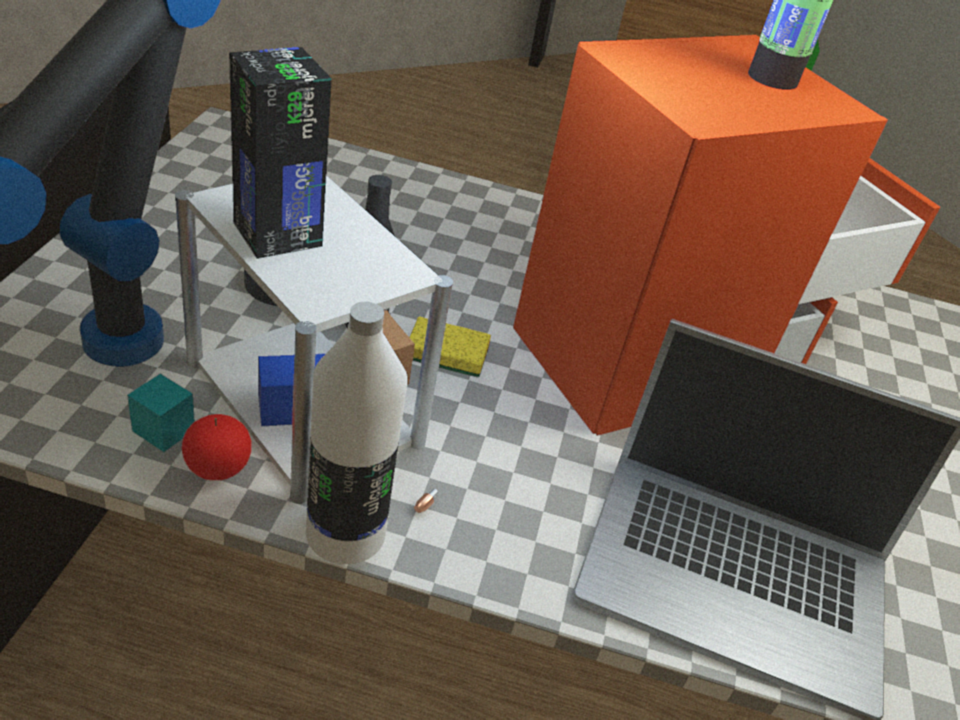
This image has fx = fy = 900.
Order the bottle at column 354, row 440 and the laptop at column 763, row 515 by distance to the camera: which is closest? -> bottle
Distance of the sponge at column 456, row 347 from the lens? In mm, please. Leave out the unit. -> 1230
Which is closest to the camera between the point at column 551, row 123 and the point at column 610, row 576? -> point at column 610, row 576
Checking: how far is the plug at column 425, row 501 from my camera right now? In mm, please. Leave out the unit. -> 1031
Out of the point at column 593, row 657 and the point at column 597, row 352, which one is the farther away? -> point at column 597, row 352
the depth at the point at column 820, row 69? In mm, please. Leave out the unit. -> 3805
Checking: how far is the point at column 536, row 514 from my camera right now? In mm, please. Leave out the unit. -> 1062
